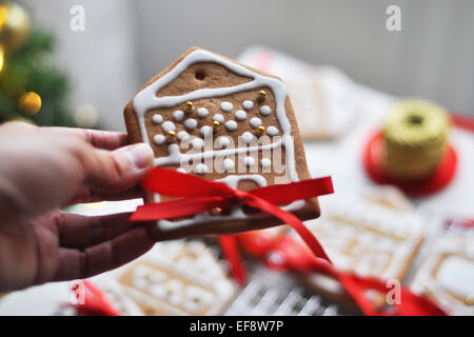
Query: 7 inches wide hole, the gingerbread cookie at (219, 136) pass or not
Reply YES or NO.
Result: YES.
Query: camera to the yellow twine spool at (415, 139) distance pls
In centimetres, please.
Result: Somewhere near 54.0 centimetres.
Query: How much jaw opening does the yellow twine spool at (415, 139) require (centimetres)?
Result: Probably around 5.8 centimetres.
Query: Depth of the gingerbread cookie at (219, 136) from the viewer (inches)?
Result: Approximately 14.3 inches.
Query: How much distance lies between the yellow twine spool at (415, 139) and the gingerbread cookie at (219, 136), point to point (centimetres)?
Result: 22.3 centimetres or so.
